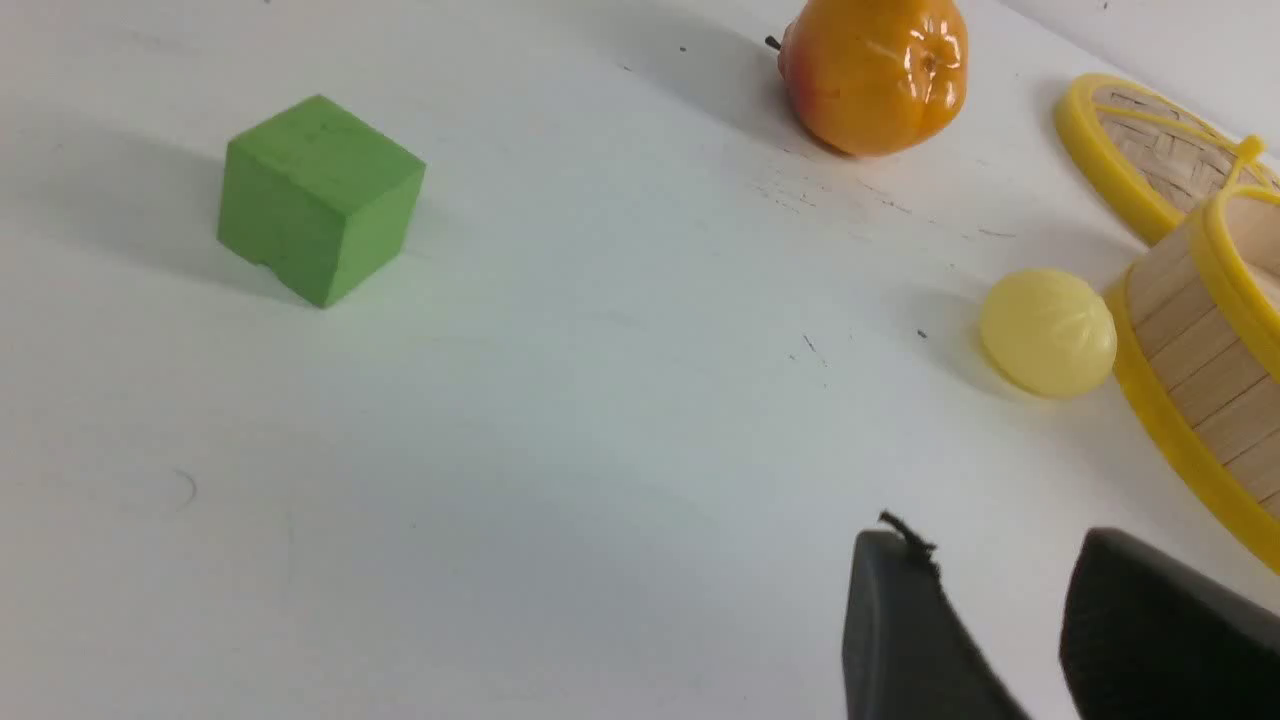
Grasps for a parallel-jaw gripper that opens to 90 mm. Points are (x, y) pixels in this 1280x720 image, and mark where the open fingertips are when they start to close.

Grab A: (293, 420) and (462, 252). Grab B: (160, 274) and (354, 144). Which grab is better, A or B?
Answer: B

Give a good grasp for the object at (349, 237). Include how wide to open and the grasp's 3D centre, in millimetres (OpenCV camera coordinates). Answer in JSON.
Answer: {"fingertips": [[223, 159], [415, 298]], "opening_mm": 64, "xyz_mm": [-87, -38, 243]}

